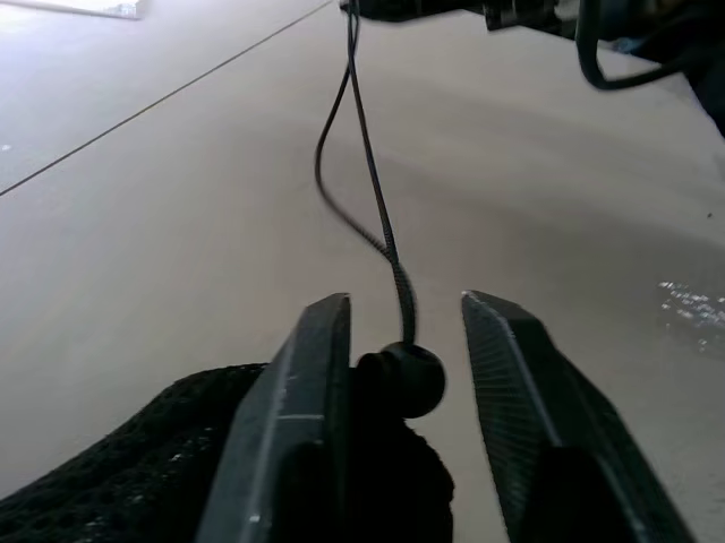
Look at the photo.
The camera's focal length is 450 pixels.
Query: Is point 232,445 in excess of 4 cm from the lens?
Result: Yep.
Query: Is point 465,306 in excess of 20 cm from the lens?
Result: Nope.
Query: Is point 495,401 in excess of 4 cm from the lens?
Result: Yep.
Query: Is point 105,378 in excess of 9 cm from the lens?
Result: Yep.
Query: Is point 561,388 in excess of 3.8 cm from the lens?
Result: Yep.
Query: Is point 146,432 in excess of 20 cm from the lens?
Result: Nope.
